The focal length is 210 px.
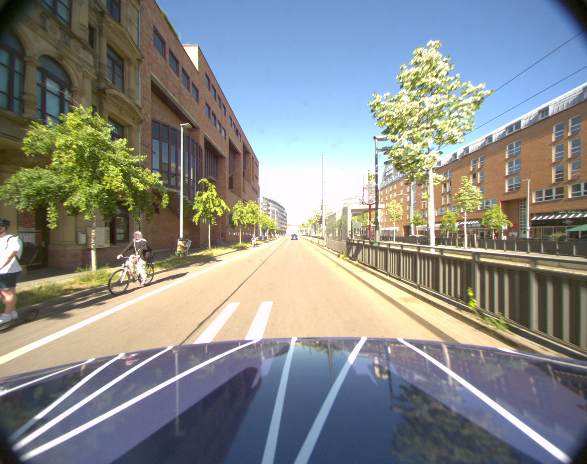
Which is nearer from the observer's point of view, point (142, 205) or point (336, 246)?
point (142, 205)

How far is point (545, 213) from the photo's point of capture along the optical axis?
94.9 feet

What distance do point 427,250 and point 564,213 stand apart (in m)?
25.8

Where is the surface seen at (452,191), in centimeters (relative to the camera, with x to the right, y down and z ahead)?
(3460, -933, 4526)

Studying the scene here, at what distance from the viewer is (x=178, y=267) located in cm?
1082

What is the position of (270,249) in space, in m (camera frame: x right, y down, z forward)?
(-2.58, 1.66, 22.35)

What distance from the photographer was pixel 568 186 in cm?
2596

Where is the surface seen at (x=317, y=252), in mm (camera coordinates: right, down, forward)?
(1956, 1545, 17513)

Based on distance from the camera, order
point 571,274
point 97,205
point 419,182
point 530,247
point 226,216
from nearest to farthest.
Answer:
point 419,182
point 97,205
point 571,274
point 530,247
point 226,216

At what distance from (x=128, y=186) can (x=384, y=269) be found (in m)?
8.67

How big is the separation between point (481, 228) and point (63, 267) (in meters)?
52.6

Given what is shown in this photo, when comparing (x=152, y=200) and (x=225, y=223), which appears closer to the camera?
(x=152, y=200)

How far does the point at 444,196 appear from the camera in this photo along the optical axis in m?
47.9

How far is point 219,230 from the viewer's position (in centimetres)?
2784

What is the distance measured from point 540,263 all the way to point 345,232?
29.4 feet

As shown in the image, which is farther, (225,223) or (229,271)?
(225,223)

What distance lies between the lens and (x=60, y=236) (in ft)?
28.8

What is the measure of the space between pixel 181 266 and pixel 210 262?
6.81 ft

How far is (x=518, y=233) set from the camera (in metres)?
33.0

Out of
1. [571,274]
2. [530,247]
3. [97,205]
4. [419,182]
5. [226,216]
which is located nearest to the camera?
[419,182]

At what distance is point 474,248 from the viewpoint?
648 inches

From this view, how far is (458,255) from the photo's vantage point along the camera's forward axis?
572 inches

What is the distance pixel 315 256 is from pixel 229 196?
70.1 feet
